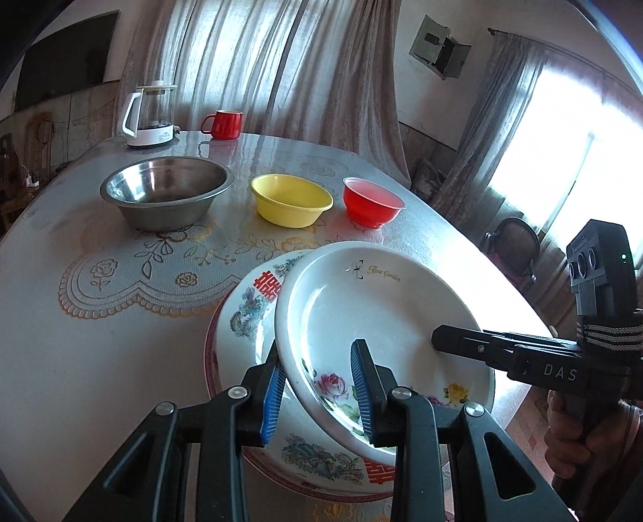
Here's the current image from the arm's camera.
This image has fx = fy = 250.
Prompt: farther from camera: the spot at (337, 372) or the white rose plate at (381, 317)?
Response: The more distant is the white rose plate at (381, 317).

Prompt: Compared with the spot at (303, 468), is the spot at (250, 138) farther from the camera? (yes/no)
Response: yes

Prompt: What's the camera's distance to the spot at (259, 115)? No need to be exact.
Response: I'd say 1.47 m.

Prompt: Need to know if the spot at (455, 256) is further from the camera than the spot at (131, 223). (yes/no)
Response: yes

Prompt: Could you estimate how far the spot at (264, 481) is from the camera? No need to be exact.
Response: It's roughly 0.11 m from the lens.

